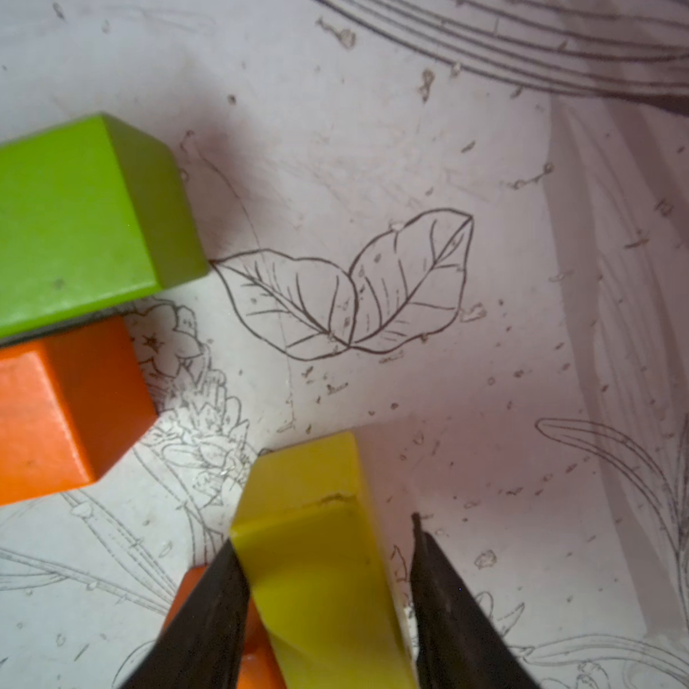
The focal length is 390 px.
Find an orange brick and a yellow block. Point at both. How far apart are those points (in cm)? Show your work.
Orange brick: at (3, 426), depth: about 7.6 cm
Yellow block: at (302, 525), depth: about 8.2 cm
Gap in the image plane: about 6.2 cm
Depth gap = 8.2 - 7.6 = 0.6 cm
Total distance = sqrt(gap in the image plane^2 + depth gap^2) = sqrt(6.2^2 + 0.6^2) = 6.2 cm
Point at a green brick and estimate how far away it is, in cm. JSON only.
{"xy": [42, 231], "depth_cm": 6.9}
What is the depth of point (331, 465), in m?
0.094
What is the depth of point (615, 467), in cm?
11.1
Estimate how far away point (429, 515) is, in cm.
11.5
